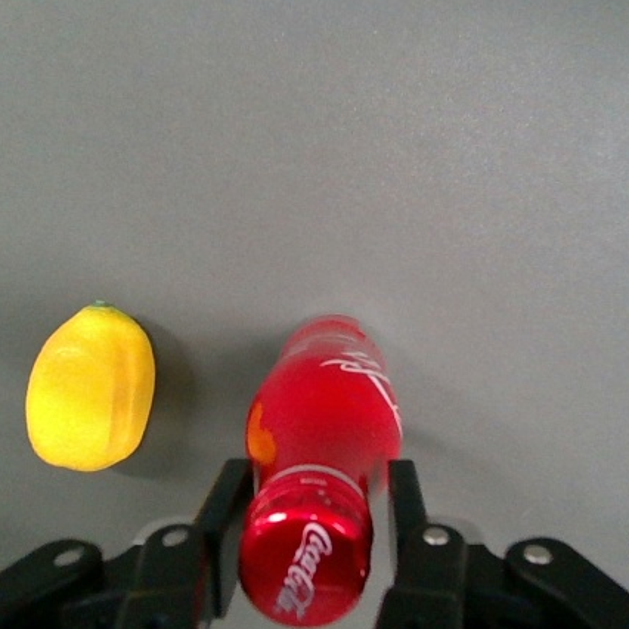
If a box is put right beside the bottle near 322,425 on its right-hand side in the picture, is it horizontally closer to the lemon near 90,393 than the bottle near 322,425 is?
no

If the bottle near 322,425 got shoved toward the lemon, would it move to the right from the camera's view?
no

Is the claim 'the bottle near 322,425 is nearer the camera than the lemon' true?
yes

